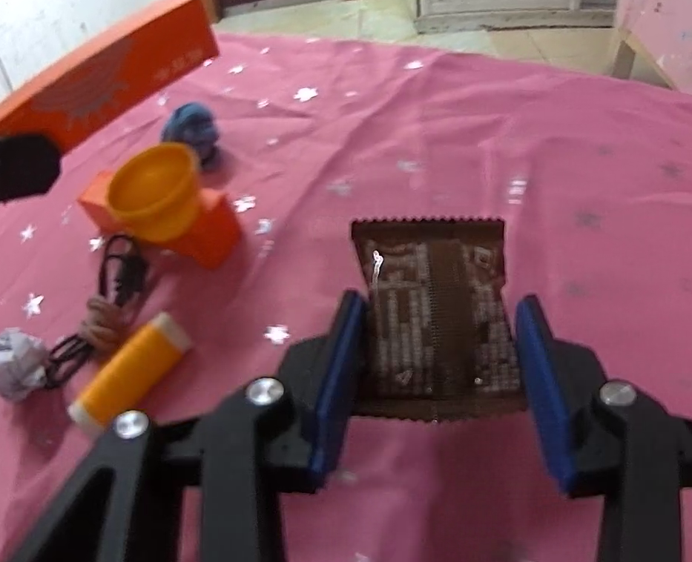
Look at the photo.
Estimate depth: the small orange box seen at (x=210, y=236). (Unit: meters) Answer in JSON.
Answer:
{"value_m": 0.186}
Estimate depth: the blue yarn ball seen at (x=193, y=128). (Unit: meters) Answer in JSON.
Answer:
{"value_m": 0.221}
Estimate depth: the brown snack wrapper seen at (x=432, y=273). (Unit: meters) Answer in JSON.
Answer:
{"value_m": 0.121}
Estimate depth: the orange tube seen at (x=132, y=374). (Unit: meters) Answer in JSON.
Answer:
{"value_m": 0.155}
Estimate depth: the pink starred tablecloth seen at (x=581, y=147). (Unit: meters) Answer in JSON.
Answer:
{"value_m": 0.202}
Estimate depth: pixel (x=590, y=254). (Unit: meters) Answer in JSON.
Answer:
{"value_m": 0.166}
